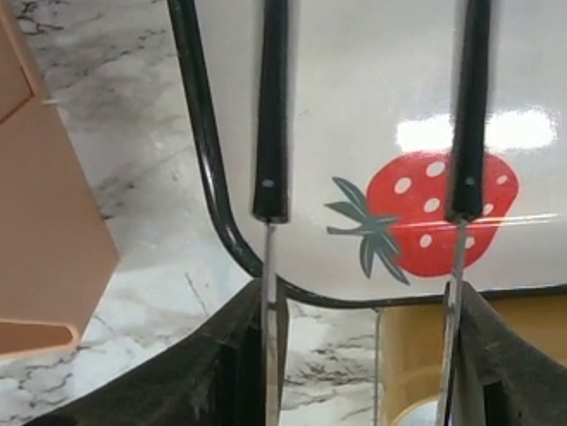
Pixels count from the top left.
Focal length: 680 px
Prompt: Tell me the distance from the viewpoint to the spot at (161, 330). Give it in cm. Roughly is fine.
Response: 27

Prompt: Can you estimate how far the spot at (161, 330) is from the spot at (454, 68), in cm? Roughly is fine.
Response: 15

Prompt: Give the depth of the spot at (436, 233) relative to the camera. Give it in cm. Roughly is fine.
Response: 23

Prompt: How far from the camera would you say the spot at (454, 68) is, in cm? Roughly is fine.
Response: 20

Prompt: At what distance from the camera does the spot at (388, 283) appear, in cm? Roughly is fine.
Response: 23

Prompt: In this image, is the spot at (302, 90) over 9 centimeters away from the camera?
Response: Yes

